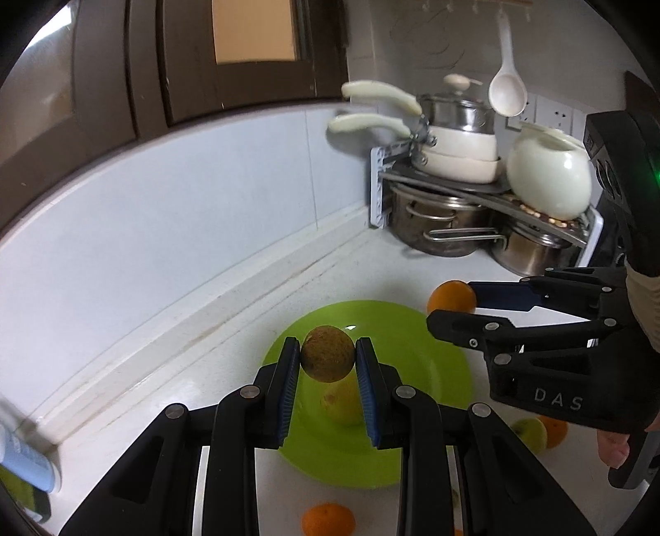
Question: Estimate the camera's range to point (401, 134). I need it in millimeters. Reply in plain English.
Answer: Point (401, 134) is at a depth of 344mm.

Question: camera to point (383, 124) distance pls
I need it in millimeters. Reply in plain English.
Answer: The distance from the camera to point (383, 124) is 327mm.

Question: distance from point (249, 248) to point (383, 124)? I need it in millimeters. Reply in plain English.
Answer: The real-world distance between point (249, 248) and point (383, 124) is approximately 272mm.

